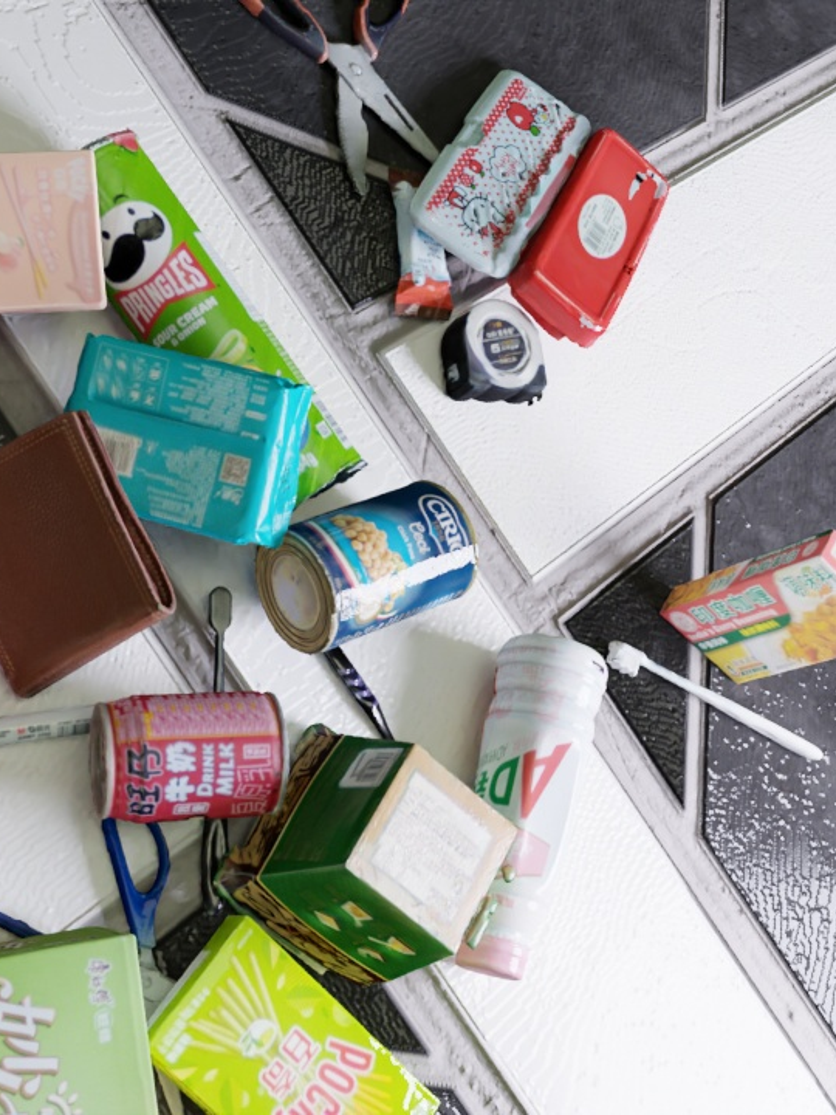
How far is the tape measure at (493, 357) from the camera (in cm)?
93.7
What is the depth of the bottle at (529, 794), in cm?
83.5
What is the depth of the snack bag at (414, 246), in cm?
93.9
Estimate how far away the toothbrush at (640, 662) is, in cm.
95.1
